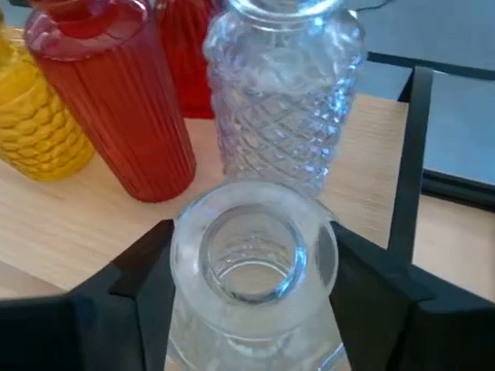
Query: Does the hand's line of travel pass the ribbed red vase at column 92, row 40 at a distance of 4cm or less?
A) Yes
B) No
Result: B) No
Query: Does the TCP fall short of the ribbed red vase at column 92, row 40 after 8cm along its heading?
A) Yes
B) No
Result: B) No
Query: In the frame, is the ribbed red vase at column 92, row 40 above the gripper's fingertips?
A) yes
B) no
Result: A) yes
